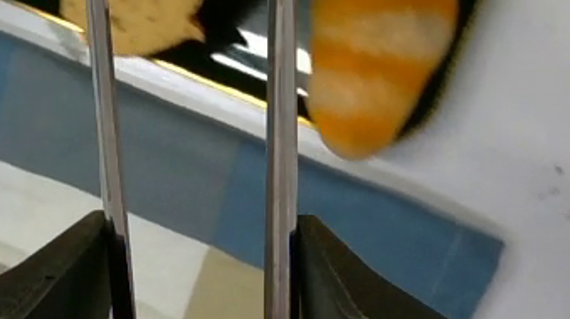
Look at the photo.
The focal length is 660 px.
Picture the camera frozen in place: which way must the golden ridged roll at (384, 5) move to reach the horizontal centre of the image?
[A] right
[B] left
[B]
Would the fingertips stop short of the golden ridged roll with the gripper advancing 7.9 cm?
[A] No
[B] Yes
[B]
